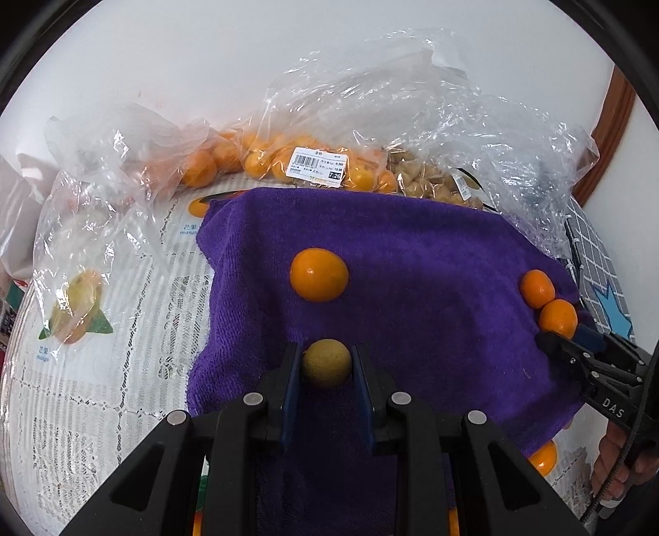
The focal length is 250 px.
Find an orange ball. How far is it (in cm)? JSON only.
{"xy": [319, 274], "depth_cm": 14.1}
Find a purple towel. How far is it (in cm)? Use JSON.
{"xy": [438, 308], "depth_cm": 17.3}
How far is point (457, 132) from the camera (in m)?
0.234
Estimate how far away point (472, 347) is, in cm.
15.5
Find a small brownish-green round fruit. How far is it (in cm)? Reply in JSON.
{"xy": [325, 361], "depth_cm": 10.7}
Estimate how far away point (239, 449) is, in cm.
5.3
